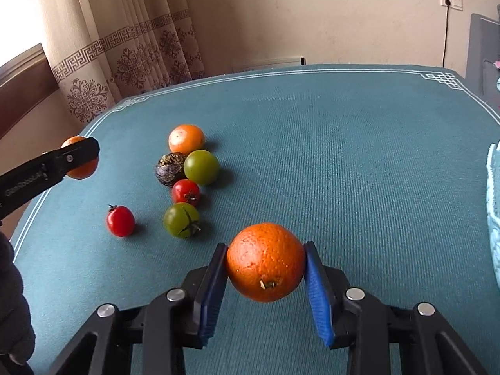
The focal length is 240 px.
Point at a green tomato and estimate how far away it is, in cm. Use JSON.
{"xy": [201, 167], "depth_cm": 21.5}
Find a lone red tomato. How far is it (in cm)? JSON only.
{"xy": [121, 221], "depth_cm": 19.1}
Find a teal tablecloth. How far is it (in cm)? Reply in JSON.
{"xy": [346, 148], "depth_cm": 23.5}
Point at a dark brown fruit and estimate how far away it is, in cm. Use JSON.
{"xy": [169, 169], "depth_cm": 22.9}
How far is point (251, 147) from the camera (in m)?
0.26
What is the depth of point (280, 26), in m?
1.10
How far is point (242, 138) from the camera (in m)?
0.27
